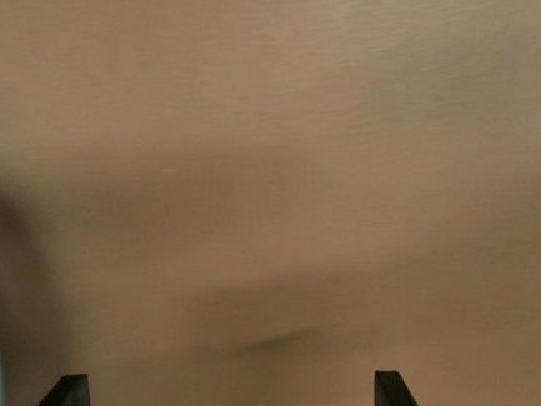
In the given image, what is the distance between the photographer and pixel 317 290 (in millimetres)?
195

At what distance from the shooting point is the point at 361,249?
19.3 cm

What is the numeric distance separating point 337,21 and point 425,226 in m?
0.09

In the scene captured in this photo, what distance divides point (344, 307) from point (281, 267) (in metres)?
0.03

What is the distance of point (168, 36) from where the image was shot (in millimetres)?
173

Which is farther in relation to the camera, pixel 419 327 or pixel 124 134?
pixel 419 327

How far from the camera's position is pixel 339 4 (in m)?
0.18

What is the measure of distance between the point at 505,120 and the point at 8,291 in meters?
0.20

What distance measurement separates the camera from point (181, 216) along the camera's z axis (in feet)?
0.60

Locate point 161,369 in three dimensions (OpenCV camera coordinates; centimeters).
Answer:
(-4.4, 6.7, 19.5)

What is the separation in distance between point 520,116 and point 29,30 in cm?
18.6

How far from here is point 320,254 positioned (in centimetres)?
19.2

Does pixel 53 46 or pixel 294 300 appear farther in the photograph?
pixel 294 300

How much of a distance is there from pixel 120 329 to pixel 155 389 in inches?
1.16

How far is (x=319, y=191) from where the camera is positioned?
0.616 feet

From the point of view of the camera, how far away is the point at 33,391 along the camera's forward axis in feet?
0.63

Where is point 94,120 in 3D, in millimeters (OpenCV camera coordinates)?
(-64, -30, 176)

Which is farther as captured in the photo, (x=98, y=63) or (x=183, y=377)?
(x=183, y=377)

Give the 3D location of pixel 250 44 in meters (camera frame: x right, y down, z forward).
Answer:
(-0.007, -0.058, 0.176)

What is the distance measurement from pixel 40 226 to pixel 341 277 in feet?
0.39

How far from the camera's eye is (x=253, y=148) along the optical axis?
182 mm
